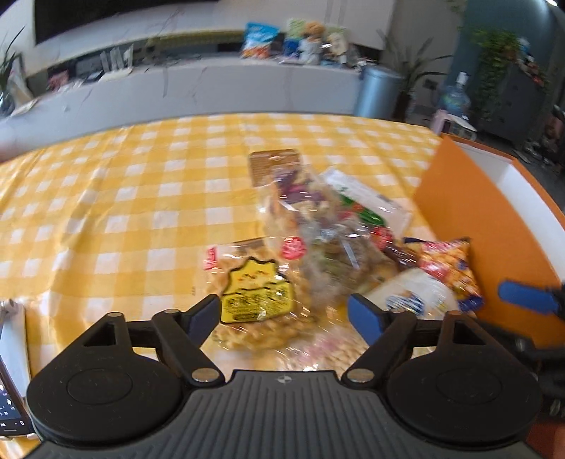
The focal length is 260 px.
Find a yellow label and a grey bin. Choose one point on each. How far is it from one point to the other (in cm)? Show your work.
Yellow label: pixel (257, 293), depth ≈ 18.9 cm
Grey bin: pixel (379, 91), depth ≈ 131.8 cm
Gap across the image ≈ 108.2 cm
Depth gap = 131.8 − 18.9 = 112.9 cm
Distance = √(gap across the image² + depth gap²) = √(108.2² + 112.9²) = 156.4 cm
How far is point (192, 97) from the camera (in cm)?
128.8
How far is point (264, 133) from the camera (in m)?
0.438
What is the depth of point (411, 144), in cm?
50.4
